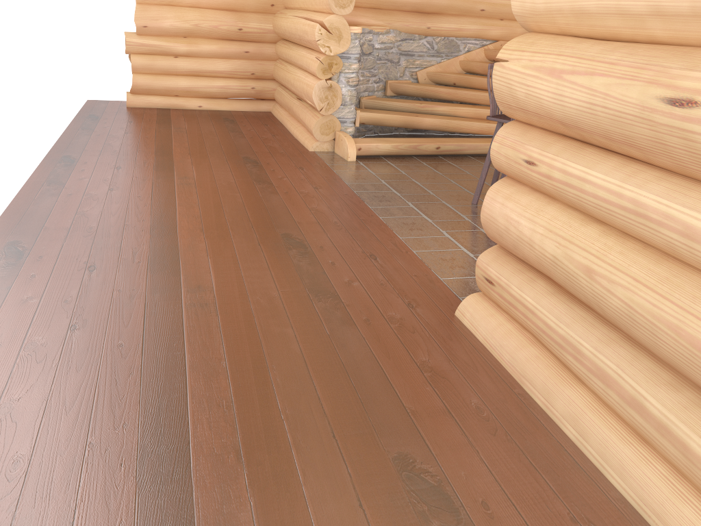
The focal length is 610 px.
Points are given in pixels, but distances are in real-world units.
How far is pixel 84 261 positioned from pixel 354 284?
181 centimetres

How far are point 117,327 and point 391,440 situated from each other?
165 cm

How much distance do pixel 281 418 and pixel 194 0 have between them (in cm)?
856

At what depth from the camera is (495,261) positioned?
136 inches

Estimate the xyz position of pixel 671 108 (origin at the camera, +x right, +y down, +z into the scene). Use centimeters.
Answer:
(112, -54, 212)

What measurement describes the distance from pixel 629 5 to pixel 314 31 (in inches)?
205

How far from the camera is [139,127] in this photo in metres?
8.36

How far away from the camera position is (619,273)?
2427 mm

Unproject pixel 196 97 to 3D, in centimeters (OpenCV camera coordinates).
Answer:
(-256, -274, 1006)

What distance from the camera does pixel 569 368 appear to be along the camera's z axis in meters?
2.85

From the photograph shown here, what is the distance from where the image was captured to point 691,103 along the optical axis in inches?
80.6

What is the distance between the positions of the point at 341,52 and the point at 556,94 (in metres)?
4.94

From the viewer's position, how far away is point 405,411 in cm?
276

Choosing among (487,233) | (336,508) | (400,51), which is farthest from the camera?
(400,51)

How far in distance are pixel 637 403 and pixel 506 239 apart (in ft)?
3.73

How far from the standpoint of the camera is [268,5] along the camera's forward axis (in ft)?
32.0

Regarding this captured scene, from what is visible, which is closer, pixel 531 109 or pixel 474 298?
pixel 531 109

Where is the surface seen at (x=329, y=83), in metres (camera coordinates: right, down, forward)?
(-0.25, -2.17, 7.36)

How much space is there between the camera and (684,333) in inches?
82.7

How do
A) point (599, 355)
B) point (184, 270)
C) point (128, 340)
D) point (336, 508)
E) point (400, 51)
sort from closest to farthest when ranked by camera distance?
point (336, 508)
point (599, 355)
point (128, 340)
point (184, 270)
point (400, 51)

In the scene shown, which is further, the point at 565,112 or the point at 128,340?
the point at 128,340

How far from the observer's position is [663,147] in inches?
87.4

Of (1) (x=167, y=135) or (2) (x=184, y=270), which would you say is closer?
(2) (x=184, y=270)
